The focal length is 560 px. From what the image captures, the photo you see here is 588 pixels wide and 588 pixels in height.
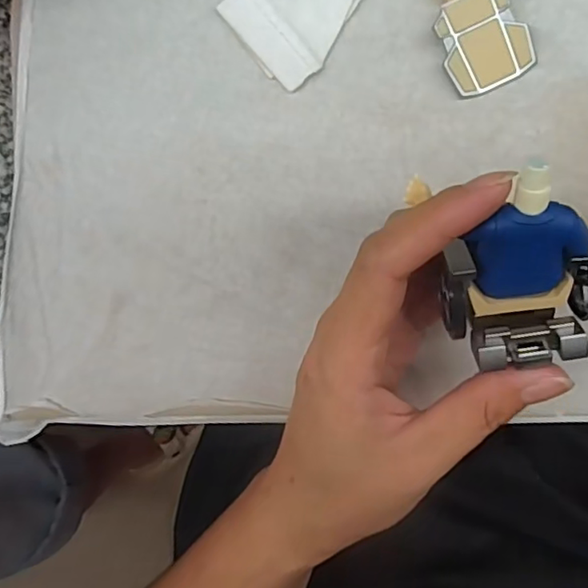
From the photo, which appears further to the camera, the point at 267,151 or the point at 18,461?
the point at 18,461

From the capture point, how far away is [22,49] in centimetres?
25.2

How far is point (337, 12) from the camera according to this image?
0.219m

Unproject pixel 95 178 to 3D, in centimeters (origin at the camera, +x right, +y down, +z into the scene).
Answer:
(-8.5, -5.2, 25.4)

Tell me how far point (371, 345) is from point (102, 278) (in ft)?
0.476

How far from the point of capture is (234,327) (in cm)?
24.3

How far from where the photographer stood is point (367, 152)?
0.732 feet

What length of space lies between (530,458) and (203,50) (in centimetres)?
25.9

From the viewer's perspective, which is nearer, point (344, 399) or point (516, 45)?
point (344, 399)

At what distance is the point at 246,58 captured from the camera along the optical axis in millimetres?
231

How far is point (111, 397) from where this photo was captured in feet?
0.858

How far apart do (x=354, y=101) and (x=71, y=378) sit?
170 mm

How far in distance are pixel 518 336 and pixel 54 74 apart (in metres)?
0.222

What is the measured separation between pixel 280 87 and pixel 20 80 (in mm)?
116

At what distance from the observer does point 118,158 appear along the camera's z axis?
25.0 cm

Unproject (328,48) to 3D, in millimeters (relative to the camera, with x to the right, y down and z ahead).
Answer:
(14, -102, 222)

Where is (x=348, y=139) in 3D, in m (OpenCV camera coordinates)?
(0.023, -0.064, 0.225)

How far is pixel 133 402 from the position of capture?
0.851 ft

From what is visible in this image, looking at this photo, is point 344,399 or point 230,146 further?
point 230,146

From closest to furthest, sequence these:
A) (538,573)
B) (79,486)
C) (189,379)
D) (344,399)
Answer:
(344,399) < (189,379) < (538,573) < (79,486)

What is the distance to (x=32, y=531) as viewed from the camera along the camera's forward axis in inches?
27.84

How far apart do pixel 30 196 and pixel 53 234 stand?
19 mm

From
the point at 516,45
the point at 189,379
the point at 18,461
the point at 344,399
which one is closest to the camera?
the point at 344,399
